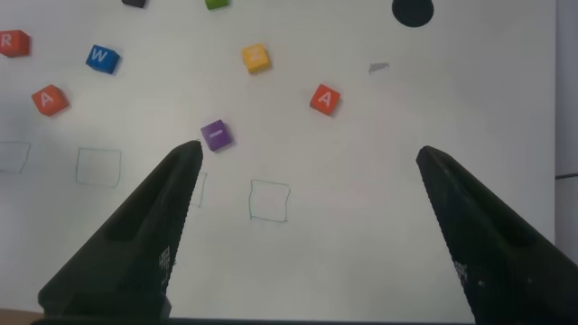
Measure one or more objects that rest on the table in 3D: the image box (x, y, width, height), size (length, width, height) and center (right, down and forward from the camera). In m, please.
1. red letter cube: [32, 85, 37, 31]; [0.034, 0.033, 0.016]; [-0.315, -0.081, 0.385] m
2. yellow letter cube: [243, 43, 27, 31]; [0.033, 0.030, 0.018]; [-0.044, -0.137, 0.396] m
3. blue letter cube: [86, 45, 34, 29]; [0.034, 0.031, 0.017]; [-0.251, -0.137, 0.394] m

